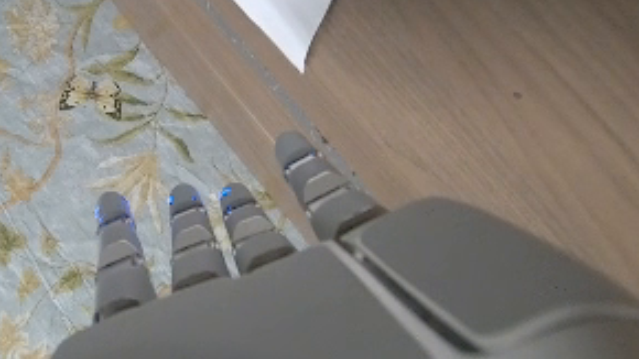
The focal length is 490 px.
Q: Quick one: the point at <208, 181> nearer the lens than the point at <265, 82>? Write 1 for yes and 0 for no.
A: 0
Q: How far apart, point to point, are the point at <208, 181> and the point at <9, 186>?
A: 24.7 cm
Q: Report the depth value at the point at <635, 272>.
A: 22.3 cm
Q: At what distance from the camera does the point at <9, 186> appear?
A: 52.6 cm
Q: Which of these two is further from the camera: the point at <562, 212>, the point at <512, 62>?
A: the point at <562, 212>
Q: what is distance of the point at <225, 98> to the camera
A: 47.4 cm
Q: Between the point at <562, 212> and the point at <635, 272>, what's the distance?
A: 2.7 cm
